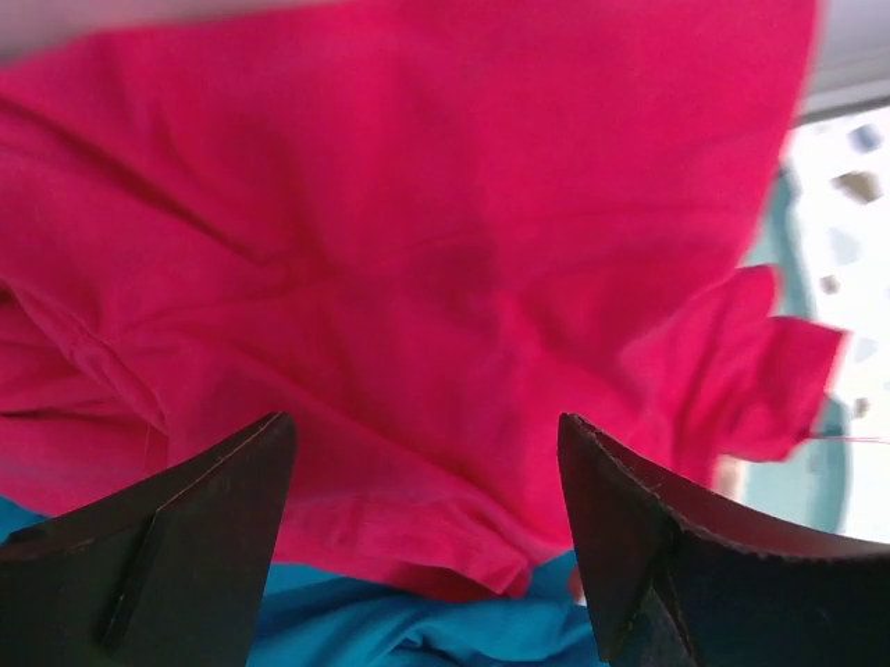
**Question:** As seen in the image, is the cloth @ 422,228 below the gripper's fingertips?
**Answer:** no

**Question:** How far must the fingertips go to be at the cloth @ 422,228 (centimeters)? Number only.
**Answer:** 7

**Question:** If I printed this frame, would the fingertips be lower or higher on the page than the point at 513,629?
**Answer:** higher

